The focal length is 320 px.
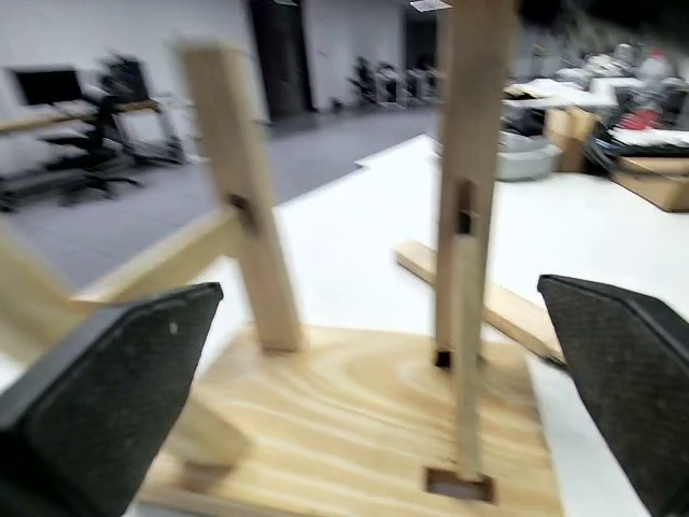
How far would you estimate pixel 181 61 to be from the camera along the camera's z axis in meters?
0.180

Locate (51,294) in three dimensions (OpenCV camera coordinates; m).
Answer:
(-0.100, 0.006, 0.106)

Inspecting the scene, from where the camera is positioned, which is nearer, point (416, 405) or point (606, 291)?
point (606, 291)

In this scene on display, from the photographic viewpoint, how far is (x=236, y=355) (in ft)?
0.847

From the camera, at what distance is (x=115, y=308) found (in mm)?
63

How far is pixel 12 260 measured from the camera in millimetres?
96

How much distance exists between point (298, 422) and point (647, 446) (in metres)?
0.180

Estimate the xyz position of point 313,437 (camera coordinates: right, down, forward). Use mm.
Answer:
(-27, 97, 194)

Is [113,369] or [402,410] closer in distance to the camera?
[113,369]

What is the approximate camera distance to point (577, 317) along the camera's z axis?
80mm

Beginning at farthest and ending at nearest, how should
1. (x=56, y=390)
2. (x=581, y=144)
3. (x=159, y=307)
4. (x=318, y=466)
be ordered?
(x=581, y=144) → (x=318, y=466) → (x=159, y=307) → (x=56, y=390)

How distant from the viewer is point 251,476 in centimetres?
17.7

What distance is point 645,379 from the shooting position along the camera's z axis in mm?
60

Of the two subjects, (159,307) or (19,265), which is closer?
(159,307)

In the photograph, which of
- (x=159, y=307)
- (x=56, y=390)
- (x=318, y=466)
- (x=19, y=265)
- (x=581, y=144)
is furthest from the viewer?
(x=581, y=144)

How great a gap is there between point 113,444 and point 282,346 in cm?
20.5

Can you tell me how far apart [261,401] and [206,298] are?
0.156 m

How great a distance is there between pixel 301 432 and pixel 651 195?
0.610 meters

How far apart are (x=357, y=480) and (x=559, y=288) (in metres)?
0.144

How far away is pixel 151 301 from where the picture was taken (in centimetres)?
6.8

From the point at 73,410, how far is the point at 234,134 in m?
0.178

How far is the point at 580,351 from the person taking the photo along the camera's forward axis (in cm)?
8.0

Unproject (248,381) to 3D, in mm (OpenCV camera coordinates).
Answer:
(-80, 77, 234)
